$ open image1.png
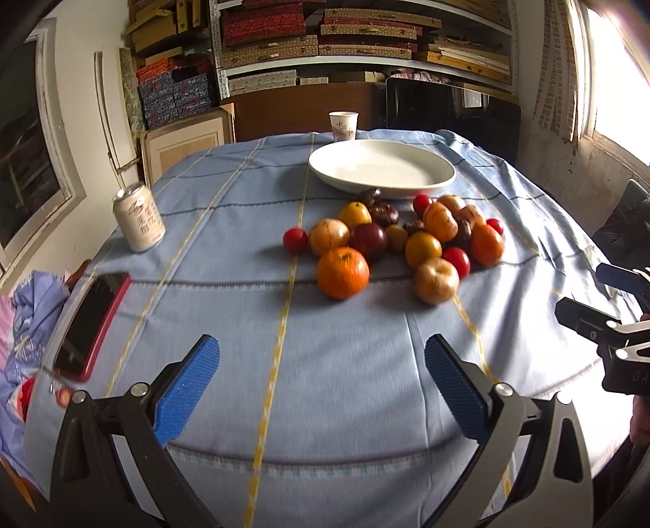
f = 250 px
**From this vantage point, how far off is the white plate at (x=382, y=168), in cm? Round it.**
The white plate at (x=382, y=168) is at a depth of 43 cm.

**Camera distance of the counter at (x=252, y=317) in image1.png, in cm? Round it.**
From where the picture was taken, the counter at (x=252, y=317) in image1.png is about 21 cm away.

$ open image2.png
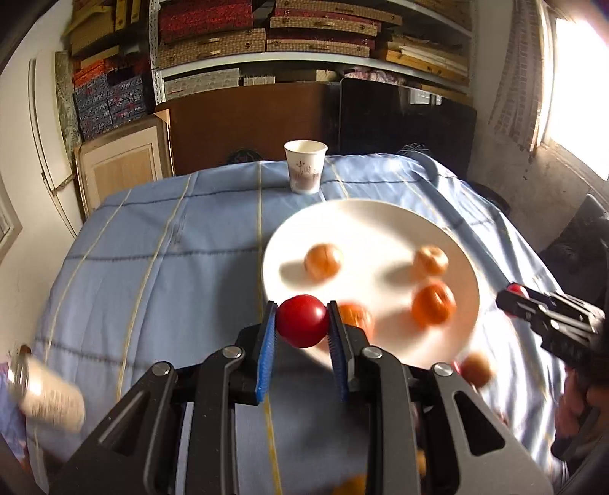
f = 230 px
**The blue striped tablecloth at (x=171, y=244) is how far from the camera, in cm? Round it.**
The z-distance from the camera to the blue striped tablecloth at (x=171, y=244) is 31 cm.

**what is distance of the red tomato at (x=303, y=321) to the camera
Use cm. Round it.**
Measured from the camera, the red tomato at (x=303, y=321) is 11 cm away.

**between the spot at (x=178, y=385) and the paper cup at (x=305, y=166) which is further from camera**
Ranking the spot at (x=178, y=385) and the paper cup at (x=305, y=166) by depth, the farther comes out as the paper cup at (x=305, y=166).

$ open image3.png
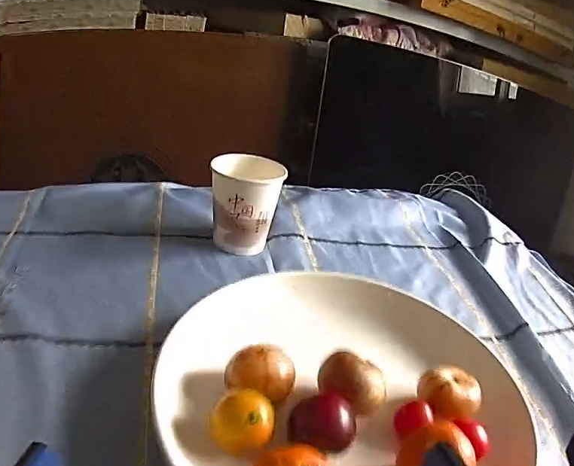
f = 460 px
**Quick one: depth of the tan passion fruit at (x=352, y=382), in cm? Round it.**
Along the camera's viewing axis, the tan passion fruit at (x=352, y=382) is 27 cm out.

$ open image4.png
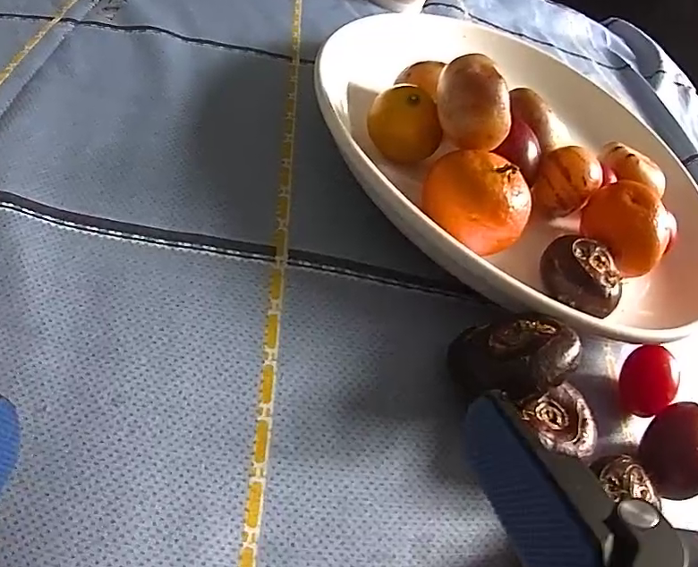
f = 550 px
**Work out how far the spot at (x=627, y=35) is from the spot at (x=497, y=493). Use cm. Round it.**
The spot at (x=627, y=35) and the spot at (x=497, y=493) sit about 70 cm from each other.

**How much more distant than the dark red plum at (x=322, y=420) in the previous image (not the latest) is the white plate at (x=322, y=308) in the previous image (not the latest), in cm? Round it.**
The depth gap between the dark red plum at (x=322, y=420) in the previous image (not the latest) and the farther white plate at (x=322, y=308) in the previous image (not the latest) is 13 cm.

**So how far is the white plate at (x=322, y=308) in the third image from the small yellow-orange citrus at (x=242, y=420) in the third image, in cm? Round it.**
The straight-line distance between the white plate at (x=322, y=308) in the third image and the small yellow-orange citrus at (x=242, y=420) in the third image is 15 cm.

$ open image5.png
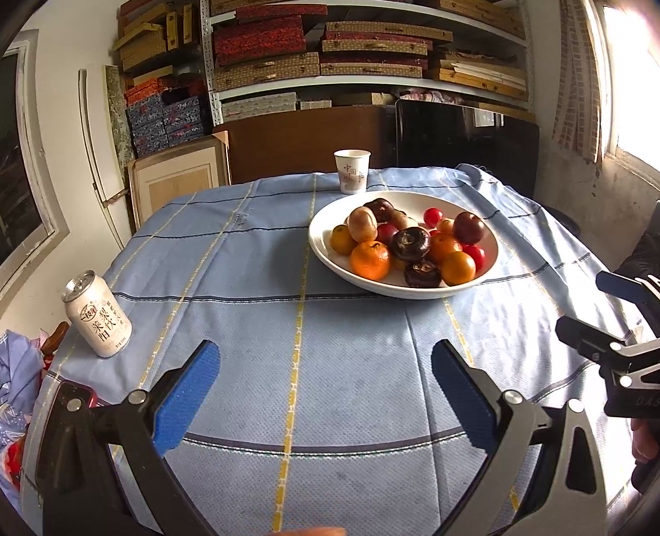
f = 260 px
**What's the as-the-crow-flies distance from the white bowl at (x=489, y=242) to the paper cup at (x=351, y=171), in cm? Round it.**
The real-world distance between the white bowl at (x=489, y=242) and the paper cup at (x=351, y=171) is approximately 30 cm.

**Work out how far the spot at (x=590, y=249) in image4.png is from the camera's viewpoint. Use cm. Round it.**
The z-distance from the camera to the spot at (x=590, y=249) in image4.png is 23 cm.

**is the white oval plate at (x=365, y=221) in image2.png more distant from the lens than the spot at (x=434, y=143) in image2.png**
No.

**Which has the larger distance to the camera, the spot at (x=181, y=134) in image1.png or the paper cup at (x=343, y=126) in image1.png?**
For the spot at (x=181, y=134) in image1.png versus the paper cup at (x=343, y=126) in image1.png, the deeper object is the spot at (x=181, y=134) in image1.png.

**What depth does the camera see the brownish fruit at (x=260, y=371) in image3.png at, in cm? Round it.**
The z-distance from the camera to the brownish fruit at (x=260, y=371) in image3.png is 26 cm.

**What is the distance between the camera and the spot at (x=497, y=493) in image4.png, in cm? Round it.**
Relative to the camera, the spot at (x=497, y=493) in image4.png sits at a depth of 10 cm.

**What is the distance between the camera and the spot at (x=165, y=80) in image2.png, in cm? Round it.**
Seen from the camera, the spot at (x=165, y=80) in image2.png lies at a depth of 80 cm.

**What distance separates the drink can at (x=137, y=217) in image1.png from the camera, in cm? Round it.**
The depth of the drink can at (x=137, y=217) in image1.png is 26 cm.

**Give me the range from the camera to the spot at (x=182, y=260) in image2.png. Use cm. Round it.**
The spot at (x=182, y=260) in image2.png sits 29 cm from the camera.

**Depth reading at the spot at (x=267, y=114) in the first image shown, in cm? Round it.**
Along the camera's viewing axis, the spot at (x=267, y=114) in the first image shown is 120 cm out.

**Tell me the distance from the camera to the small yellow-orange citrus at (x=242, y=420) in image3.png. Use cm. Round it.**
The distance from the camera to the small yellow-orange citrus at (x=242, y=420) in image3.png comes out to 23 cm.

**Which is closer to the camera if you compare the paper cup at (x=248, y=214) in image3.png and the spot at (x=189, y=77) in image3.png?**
Between the paper cup at (x=248, y=214) in image3.png and the spot at (x=189, y=77) in image3.png, the lens is nearest to the paper cup at (x=248, y=214) in image3.png.

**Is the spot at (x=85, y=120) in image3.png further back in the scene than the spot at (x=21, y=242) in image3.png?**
Yes.

